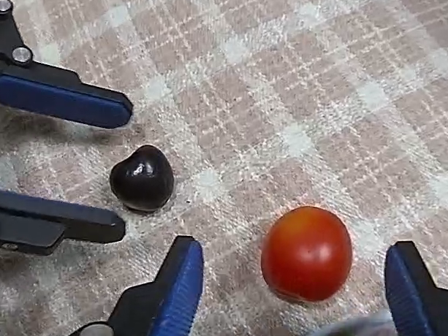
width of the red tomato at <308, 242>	0.03 meters
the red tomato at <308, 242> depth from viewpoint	0.14 meters
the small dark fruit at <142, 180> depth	0.16 meters
